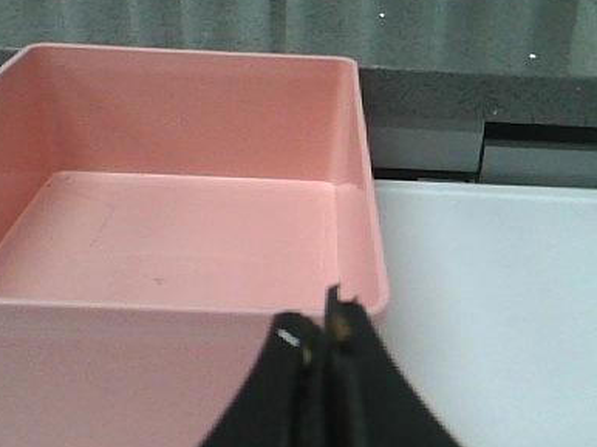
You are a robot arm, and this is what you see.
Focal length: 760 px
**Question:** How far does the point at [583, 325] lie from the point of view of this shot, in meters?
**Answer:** 0.448 meters.

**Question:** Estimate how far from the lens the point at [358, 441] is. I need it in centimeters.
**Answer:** 7.9 centimeters.

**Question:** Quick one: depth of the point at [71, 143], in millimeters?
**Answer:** 582 millimeters.

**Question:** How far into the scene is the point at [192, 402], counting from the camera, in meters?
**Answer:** 0.305 meters.

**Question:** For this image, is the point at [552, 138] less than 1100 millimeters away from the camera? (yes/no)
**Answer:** Yes.

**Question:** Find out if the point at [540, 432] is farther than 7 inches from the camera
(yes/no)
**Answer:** Yes.

